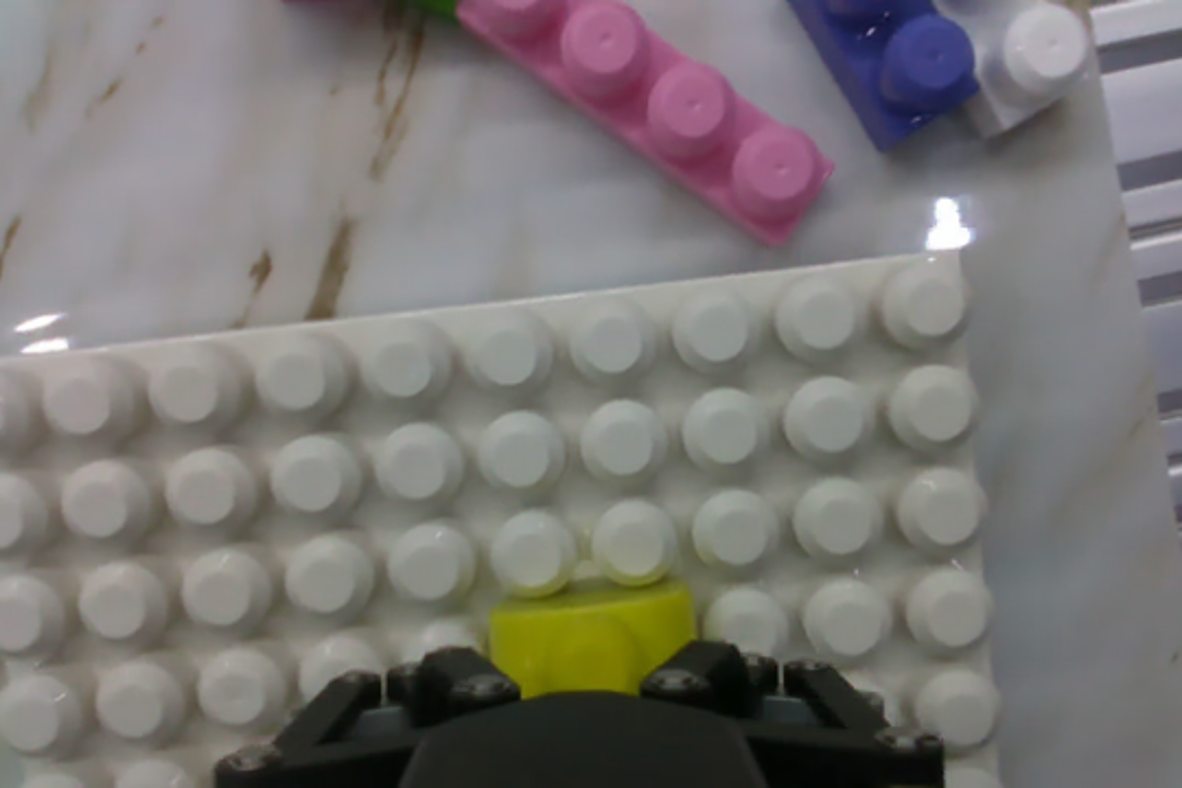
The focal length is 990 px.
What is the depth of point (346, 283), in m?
0.335
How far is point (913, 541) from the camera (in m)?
0.305
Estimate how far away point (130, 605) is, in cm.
29.9
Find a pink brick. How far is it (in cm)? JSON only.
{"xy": [662, 99], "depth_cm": 29.3}
